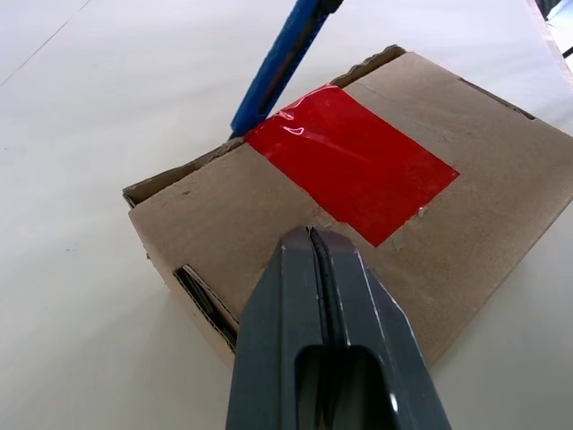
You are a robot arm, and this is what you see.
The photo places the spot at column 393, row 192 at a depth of 114 mm.
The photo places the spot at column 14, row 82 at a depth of 225 mm.
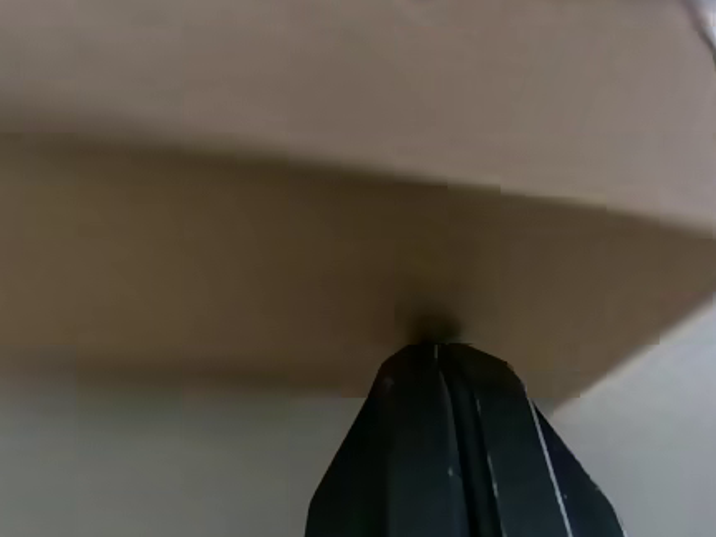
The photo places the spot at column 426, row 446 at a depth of 63 mm.
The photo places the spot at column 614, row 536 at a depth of 58 mm.
